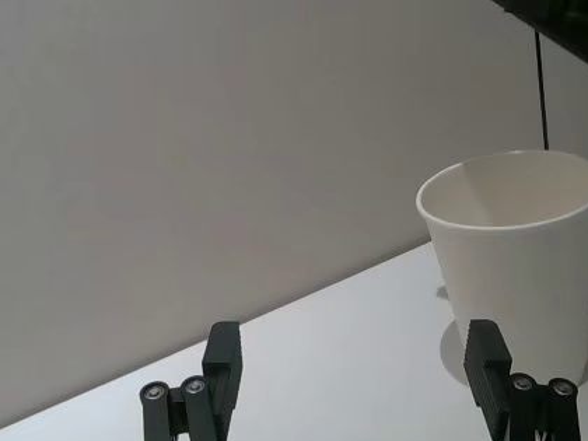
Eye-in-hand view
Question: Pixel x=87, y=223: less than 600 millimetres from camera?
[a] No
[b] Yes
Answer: [b] Yes

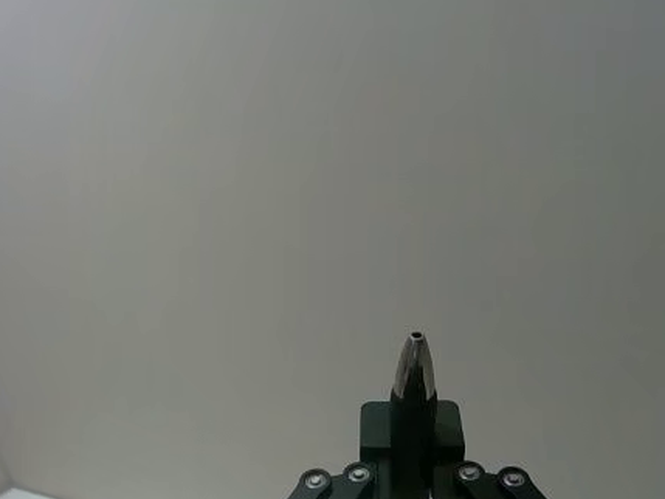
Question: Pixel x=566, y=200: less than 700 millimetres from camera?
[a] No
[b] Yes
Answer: [b] Yes

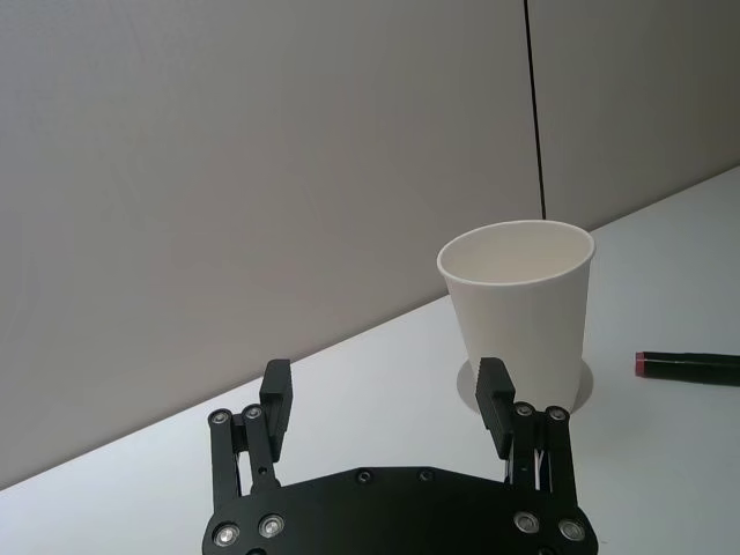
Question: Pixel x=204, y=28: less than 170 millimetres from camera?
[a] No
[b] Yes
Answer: [a] No

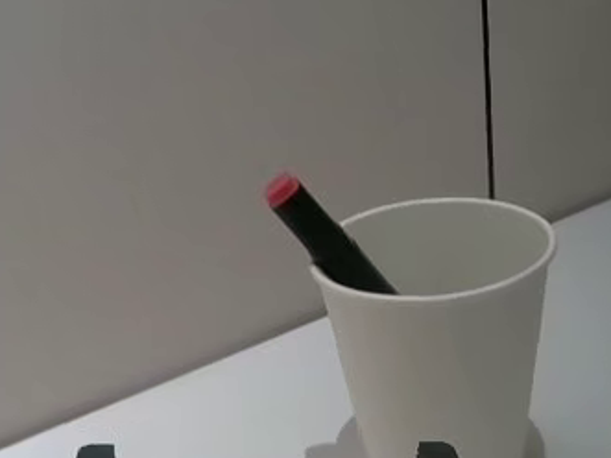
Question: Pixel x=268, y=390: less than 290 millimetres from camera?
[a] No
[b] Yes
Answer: [a] No

